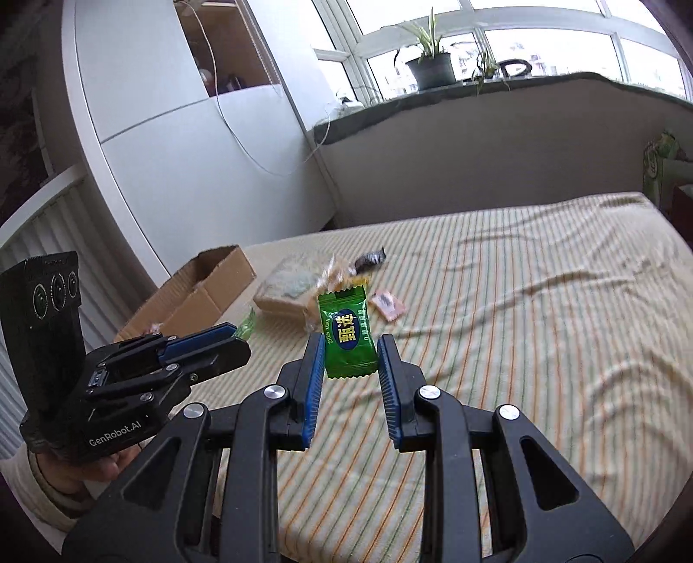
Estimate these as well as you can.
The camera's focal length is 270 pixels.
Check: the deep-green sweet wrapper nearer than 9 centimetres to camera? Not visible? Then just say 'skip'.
no

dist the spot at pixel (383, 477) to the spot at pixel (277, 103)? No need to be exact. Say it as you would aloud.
ninety centimetres

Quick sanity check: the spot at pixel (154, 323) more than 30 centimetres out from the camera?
yes

